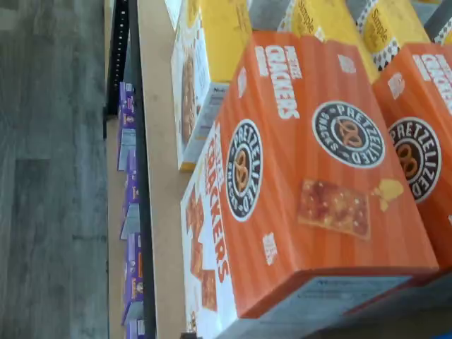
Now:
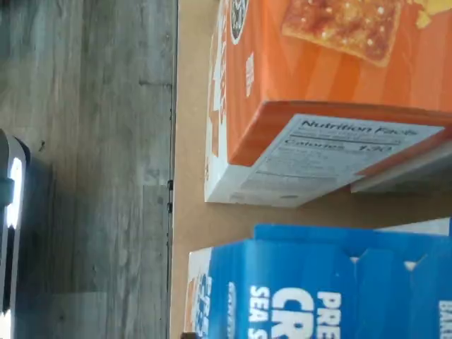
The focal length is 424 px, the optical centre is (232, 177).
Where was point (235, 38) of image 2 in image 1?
[240, 216]
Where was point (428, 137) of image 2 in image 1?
[400, 283]
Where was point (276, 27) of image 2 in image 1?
[293, 217]
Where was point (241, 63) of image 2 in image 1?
[254, 237]
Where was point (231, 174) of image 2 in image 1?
[235, 326]
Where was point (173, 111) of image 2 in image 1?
[109, 263]
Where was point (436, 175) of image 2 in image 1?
[389, 307]
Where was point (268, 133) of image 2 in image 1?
[287, 291]
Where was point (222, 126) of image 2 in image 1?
[224, 284]
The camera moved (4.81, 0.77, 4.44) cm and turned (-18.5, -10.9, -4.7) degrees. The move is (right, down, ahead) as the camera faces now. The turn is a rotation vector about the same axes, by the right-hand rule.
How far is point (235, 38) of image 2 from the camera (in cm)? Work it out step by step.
In image 1: (240, 216)
Lens distortion: small
Corrected for the turn = (240, 216) rotated by (18.5, 10.9, 4.7) degrees = (326, 80)
Parallax in x = 326 - 235 = 91 px
Pixels from centre = 326 - 232 = 94 px
Depth = (focal length * move right - pixels from centre * move ahead) / parallax = (424 * 4.81 - 94 * 4.44) / 91 = (2039.44 - 417.36) / 91 = 1622.08 / 91 = 17.8 cm
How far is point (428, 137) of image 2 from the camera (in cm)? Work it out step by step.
In image 1: (400, 283)
Lens distortion: small
Corrected for the turn = (400, 283) rotated by (18.5, 10.9, 4.7) degrees = (490, 165)
Parallax in x = 490 - 428 = 62 px
Pixels from centre = 490 - 232 = 258 px
Depth = (focal length * move right - pixels from centre * move ahead) / parallax = (424 * 4.81 - 258 * 4.44) / 62 = (2039.44 - 1145.52) / 62 = 893.92 / 62 = 14.4 cm
